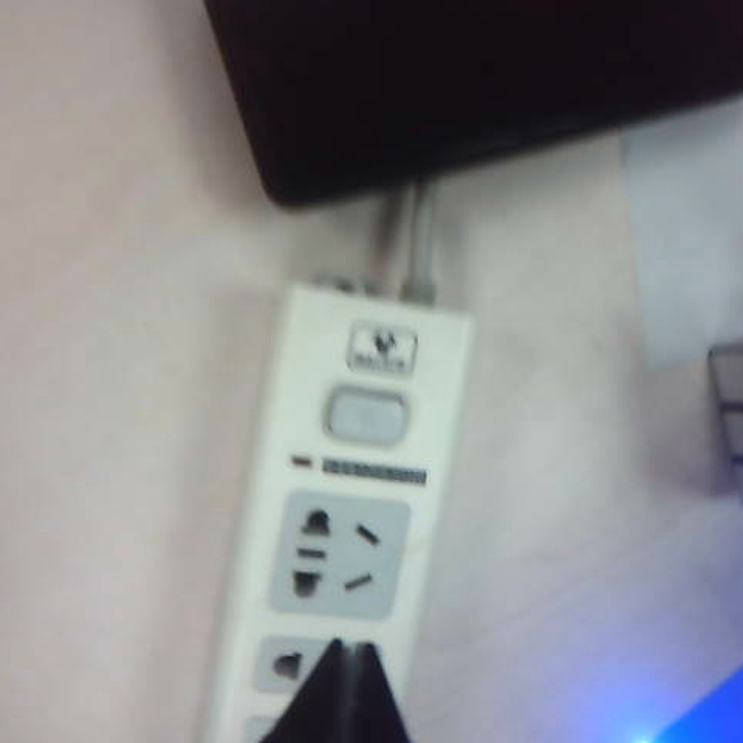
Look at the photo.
Check the distance from my fingertips to the power strip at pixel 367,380. 10.5 centimetres.
Check the distance from my fingertips to the button at pixel 364,417. 10.3 centimetres.
Do you know how far the fingertips are from the black phone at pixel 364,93? 15.5 centimetres.
